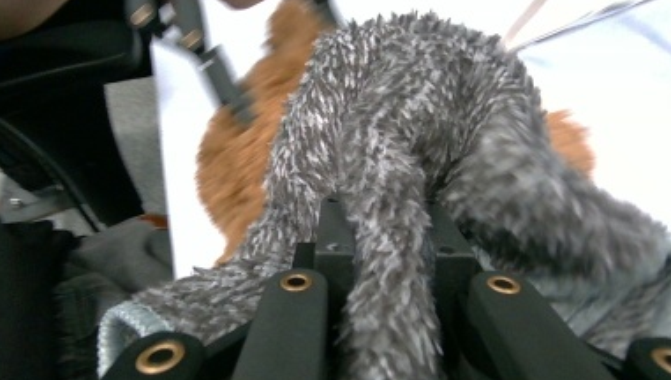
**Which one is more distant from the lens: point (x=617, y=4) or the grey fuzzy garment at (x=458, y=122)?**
point (x=617, y=4)

